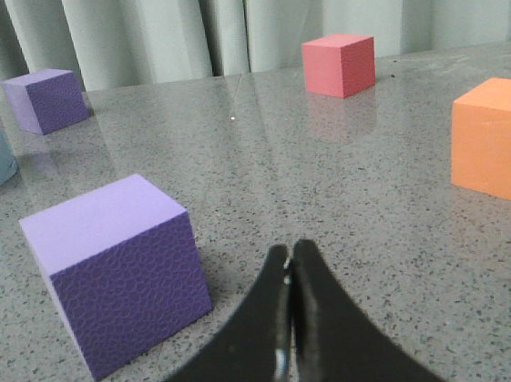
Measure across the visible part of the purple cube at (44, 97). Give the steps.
Real size ≈ 7.1 cm
Opposite edges: (36, 72), (55, 129)
Size in pixels = √((55 − 36)² + (129 − 72)²) = 60 px
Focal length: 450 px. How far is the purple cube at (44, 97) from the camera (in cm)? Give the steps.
Depth = focal length × real size / size in pixels = 450 × 7.1 / 60 = 53.2 cm
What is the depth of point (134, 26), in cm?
68.4
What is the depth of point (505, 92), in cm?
29.7
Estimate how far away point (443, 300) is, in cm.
22.0
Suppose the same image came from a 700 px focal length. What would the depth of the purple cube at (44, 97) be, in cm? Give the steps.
Depth = focal length × real size / size in pixels = 700 × 7.1 / 60 = 82.8 cm
